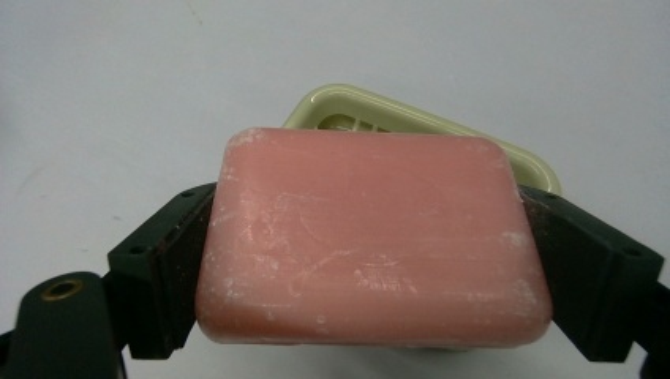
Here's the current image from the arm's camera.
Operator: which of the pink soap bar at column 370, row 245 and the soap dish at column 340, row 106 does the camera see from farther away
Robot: soap dish
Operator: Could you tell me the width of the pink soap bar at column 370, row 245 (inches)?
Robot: 1.9
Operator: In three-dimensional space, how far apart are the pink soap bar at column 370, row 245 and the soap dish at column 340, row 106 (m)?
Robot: 0.115
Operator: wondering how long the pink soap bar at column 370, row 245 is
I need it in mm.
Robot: 70
